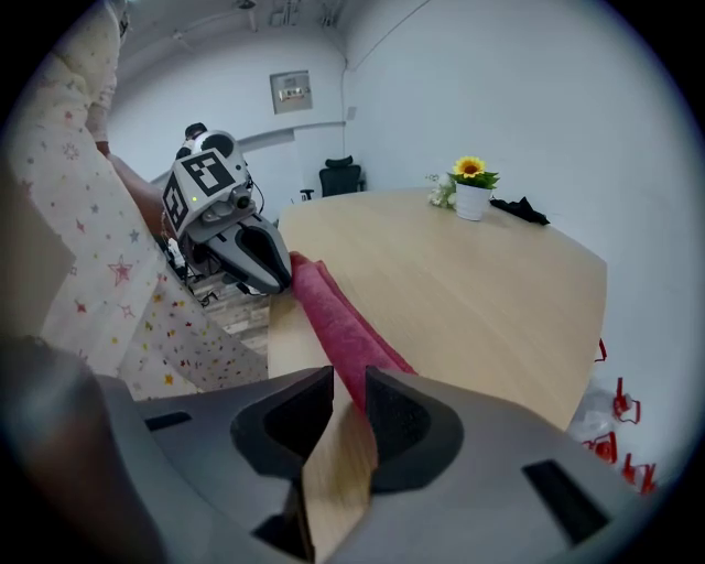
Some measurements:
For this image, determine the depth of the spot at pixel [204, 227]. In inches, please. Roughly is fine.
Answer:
6
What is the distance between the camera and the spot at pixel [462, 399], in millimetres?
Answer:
53
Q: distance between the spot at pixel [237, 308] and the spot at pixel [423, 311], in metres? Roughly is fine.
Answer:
1.60
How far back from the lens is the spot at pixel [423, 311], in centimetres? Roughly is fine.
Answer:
18
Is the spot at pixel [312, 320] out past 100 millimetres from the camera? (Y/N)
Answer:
Y
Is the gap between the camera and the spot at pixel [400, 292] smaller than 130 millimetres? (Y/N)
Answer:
N
